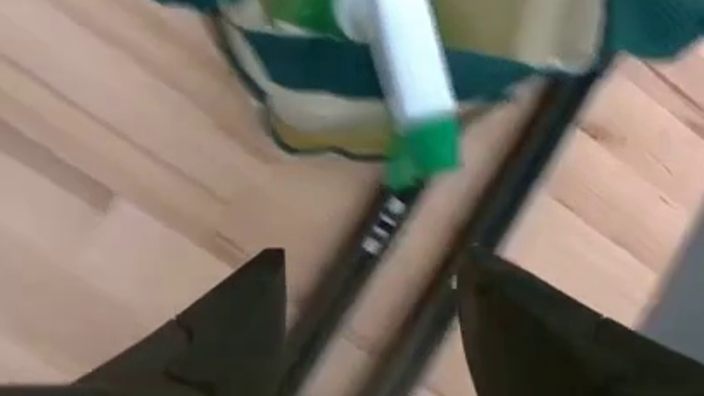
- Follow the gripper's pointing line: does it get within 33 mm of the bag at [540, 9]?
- no
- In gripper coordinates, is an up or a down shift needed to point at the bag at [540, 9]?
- Shift up.
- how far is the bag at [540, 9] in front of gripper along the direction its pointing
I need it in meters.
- 0.123 m ahead.
